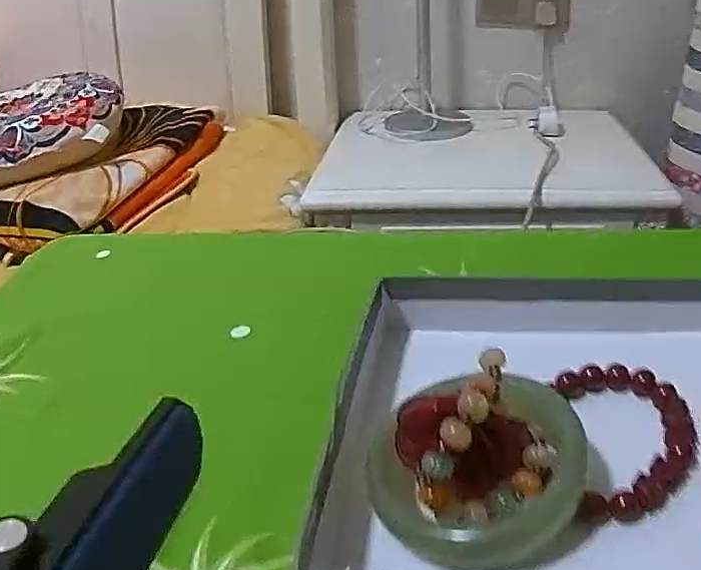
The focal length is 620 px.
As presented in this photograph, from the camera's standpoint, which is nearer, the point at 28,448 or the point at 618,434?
the point at 618,434

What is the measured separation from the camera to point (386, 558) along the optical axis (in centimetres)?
19.8

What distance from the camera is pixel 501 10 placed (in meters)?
1.020

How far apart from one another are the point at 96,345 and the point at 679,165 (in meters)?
0.835

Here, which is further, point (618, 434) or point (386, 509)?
point (618, 434)

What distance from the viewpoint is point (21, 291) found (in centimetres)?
37.0

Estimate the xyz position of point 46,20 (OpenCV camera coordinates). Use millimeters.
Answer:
(-666, -529, 1110)

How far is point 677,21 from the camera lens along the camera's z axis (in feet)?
3.175

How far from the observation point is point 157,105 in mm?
1106

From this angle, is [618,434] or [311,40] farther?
[311,40]

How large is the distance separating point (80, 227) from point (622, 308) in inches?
27.54

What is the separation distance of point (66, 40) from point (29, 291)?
98.9cm

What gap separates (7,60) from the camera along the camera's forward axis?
1.165m

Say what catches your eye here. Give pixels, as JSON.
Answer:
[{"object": "jade bangle", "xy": [479, 489]}]

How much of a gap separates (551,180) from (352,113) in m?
0.484

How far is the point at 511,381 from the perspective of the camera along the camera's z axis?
0.222m

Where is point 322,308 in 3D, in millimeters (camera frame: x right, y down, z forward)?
(-15, 12, 333)

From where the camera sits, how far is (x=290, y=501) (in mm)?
224
